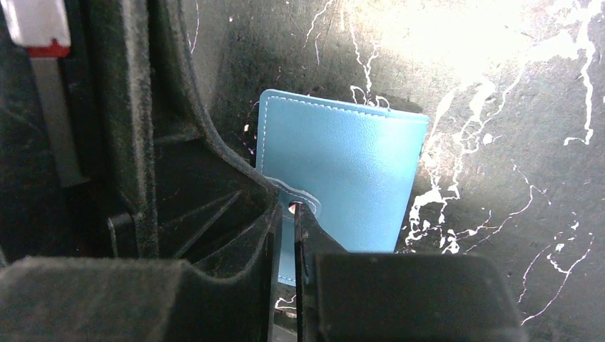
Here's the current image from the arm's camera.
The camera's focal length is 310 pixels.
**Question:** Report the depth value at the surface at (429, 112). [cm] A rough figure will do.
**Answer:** 15 centimetres

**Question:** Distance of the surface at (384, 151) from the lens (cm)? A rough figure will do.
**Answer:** 14 centimetres

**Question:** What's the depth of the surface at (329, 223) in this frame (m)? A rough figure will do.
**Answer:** 0.16 metres

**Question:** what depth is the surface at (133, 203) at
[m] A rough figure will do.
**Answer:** 0.07 metres

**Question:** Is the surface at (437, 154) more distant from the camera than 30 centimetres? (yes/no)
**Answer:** no

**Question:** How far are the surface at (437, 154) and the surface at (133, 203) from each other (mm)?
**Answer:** 136 millimetres

